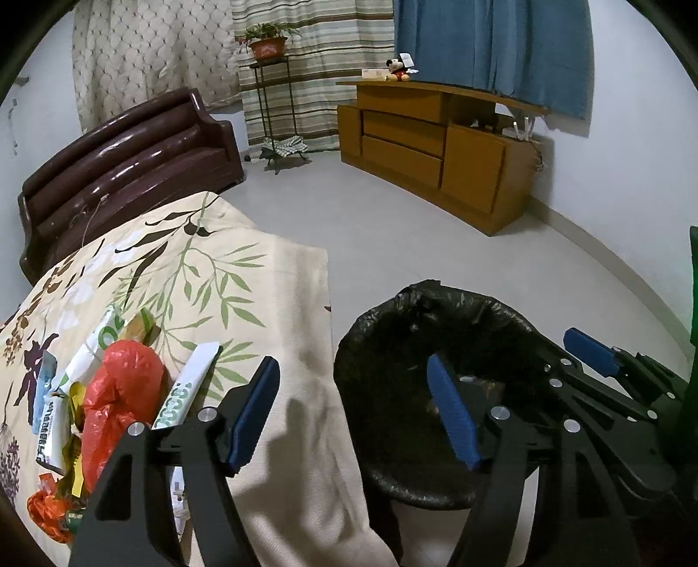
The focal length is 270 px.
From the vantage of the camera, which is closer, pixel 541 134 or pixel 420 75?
pixel 541 134

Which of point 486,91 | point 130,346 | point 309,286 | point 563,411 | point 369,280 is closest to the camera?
point 563,411

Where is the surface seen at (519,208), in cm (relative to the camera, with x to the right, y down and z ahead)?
(94.2, -47.8, 125.2)

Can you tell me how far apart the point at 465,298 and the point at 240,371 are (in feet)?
0.865

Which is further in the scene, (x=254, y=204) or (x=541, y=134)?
(x=254, y=204)

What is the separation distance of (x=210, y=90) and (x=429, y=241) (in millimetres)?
2333

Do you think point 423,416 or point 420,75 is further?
point 420,75

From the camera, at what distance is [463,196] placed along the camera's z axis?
1212 mm

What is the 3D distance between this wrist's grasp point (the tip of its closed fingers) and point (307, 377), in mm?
35

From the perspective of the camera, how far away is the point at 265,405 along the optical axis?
94 mm

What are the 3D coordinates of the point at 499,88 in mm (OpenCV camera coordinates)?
(875, -1223, 1066)

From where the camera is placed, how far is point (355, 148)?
172.8 centimetres

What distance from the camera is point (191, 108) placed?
1.597 meters

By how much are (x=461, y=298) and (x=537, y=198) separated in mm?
1528

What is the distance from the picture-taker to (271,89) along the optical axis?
5.395ft

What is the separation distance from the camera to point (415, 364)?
1.086 feet

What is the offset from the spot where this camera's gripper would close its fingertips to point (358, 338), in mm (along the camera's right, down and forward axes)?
(7, 16, 164)

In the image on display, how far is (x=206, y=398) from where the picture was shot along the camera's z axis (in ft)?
0.404

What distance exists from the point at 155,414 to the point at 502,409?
167 millimetres

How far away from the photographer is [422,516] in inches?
17.41

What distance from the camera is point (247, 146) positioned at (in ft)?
7.086

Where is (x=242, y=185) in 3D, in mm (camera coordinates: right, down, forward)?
(-863, -846, 1854)

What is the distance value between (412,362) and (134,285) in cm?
33.2

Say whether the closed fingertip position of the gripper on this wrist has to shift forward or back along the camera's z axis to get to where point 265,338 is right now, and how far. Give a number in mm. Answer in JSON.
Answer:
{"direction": "forward", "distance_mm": 23}

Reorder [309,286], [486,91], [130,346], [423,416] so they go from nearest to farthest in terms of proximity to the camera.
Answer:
[130,346]
[309,286]
[423,416]
[486,91]

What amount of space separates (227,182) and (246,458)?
213.2cm

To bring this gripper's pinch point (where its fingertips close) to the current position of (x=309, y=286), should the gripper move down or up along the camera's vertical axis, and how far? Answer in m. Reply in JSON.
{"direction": "up", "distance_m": 0.040}
